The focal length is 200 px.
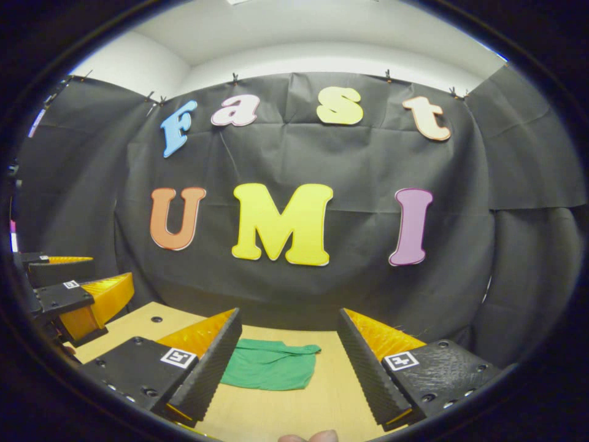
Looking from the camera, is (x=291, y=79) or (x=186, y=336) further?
(x=291, y=79)

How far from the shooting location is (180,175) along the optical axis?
0.768 meters

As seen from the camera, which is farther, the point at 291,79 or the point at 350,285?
the point at 291,79

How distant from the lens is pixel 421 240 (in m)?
0.620

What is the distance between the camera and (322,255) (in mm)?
664

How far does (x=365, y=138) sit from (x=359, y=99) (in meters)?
0.279

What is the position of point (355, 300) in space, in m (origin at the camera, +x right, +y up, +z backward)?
(0.231, -0.337, -0.659)

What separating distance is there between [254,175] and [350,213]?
40.1 cm

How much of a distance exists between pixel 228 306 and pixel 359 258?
1.807 ft

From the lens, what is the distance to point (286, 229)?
2.271ft

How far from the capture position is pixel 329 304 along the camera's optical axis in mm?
663

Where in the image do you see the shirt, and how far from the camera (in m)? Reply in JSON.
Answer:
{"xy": [269, 367], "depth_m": 0.442}

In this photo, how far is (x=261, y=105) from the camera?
784 mm

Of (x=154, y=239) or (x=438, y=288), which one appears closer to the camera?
(x=438, y=288)

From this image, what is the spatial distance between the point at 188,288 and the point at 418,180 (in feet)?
3.511

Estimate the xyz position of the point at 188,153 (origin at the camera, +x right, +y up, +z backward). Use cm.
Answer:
(-49.9, 36.3, -78.0)

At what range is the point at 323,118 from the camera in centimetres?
74.9

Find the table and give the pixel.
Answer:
(322, 406)

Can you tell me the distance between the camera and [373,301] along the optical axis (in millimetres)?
659
